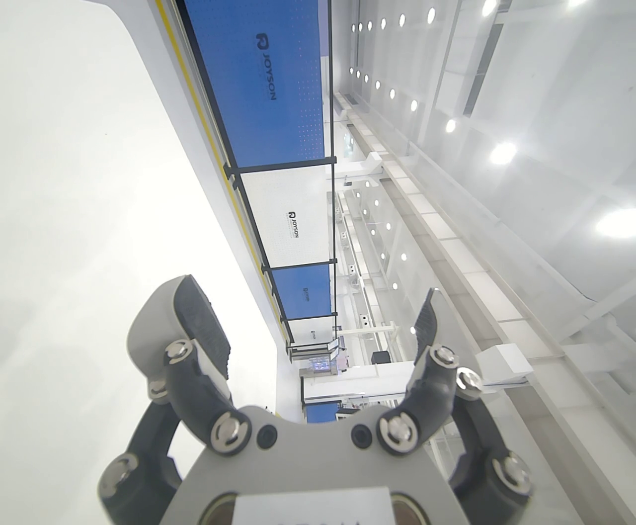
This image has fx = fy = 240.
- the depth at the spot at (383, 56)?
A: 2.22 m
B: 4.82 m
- B
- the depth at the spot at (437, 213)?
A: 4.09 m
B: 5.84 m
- A
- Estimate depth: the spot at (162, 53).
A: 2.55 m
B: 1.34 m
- B
